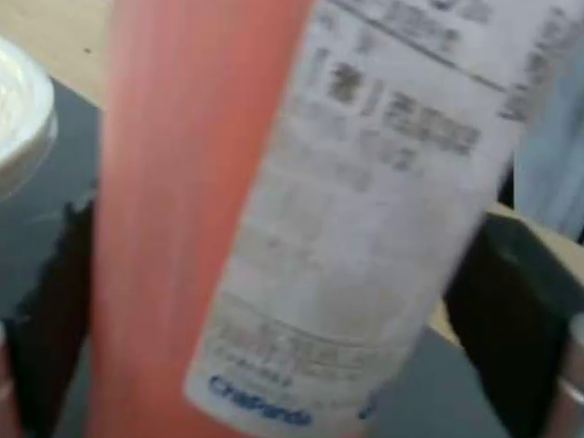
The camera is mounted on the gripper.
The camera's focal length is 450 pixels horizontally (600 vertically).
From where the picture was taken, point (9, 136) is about 12.2 cm away.
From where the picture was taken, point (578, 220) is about 211.0 cm away.
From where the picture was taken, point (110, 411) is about 9.6 cm away.
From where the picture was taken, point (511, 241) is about 10.8 cm away.
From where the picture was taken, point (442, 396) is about 21.0 cm away.
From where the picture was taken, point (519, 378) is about 10.4 cm away.
